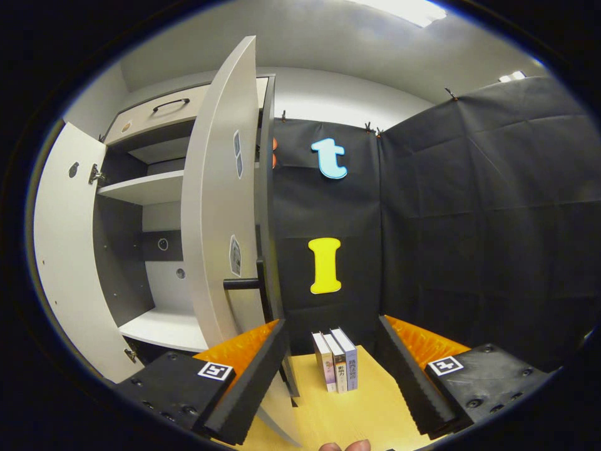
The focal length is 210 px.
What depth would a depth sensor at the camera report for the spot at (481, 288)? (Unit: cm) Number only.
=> 46.6
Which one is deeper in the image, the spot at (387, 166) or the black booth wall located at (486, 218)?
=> spot at (387, 166)
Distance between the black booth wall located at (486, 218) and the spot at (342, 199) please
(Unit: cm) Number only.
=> 71.4
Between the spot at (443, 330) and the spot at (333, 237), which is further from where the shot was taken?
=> spot at (333, 237)
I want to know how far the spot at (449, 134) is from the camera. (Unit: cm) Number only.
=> 59.0
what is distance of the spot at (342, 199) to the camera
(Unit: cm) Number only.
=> 103.8
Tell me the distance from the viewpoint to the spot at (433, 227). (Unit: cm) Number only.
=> 72.7
